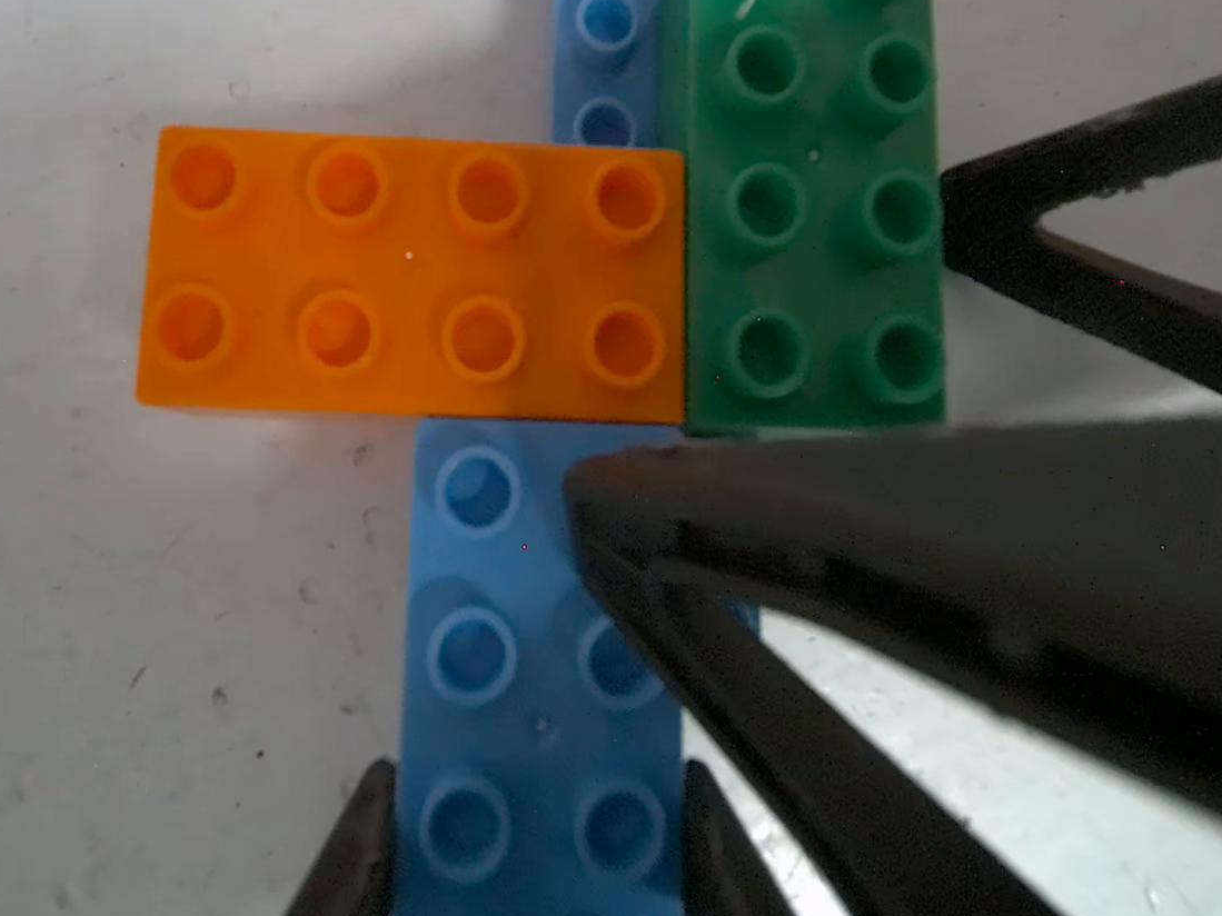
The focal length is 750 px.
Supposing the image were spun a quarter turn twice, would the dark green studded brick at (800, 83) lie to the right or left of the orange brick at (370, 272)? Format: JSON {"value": "left"}
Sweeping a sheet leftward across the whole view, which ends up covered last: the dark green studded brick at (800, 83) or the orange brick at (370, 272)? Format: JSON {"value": "the orange brick"}
